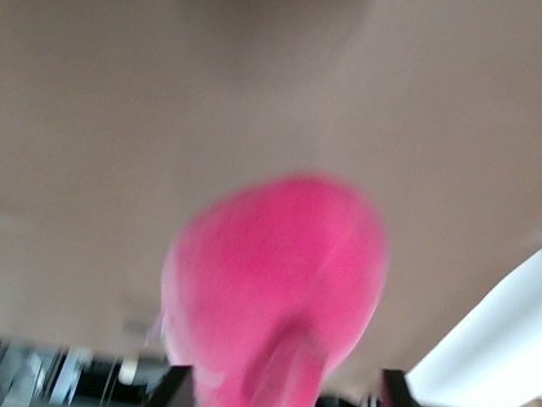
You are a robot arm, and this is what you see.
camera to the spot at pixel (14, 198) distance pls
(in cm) 80.4 cm
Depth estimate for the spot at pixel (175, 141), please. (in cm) 67.4 cm
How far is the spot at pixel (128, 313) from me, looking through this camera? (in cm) 106.3 cm
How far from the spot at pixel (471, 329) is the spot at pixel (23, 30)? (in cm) 94.1 cm
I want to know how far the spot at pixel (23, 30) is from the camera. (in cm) 57.7 cm
